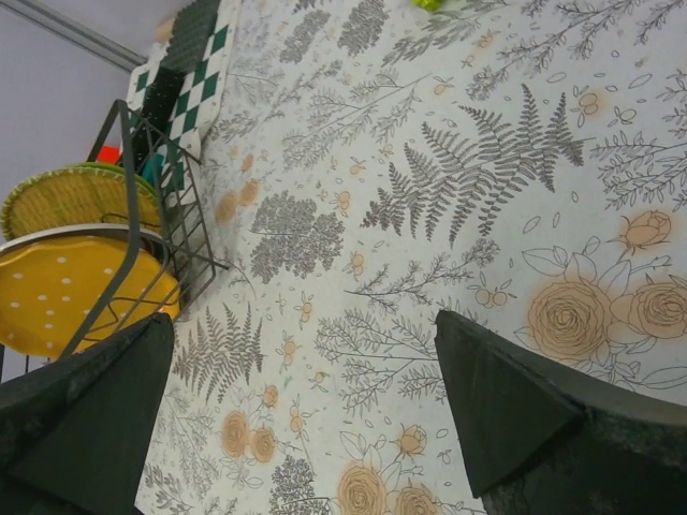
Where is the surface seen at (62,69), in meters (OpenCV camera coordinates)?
(-0.511, -0.343, 0.802)

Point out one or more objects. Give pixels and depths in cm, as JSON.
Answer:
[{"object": "rack", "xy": [159, 193], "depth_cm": 57.3}]

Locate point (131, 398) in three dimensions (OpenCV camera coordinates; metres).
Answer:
(-0.052, 0.034, 0.109)

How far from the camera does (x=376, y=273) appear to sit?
342 mm

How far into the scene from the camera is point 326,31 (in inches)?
18.24

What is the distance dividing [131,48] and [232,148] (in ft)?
1.679

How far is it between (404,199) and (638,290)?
15.8 centimetres

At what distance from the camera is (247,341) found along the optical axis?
16.64 inches

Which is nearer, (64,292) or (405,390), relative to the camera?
(405,390)

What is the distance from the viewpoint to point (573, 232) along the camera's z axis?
259 mm

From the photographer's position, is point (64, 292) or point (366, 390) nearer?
point (366, 390)

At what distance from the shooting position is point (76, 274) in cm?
41.7

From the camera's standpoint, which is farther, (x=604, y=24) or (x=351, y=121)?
(x=351, y=121)

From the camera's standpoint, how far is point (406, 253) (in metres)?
0.329

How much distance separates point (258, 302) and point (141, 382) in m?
0.312

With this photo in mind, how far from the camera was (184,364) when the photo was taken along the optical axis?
19.09 inches

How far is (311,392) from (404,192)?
16.6cm

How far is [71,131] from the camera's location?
2.662ft
